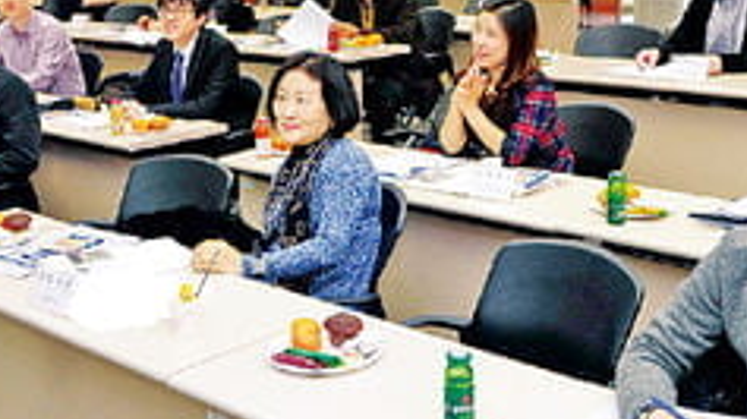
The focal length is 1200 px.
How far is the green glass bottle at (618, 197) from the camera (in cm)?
340.8
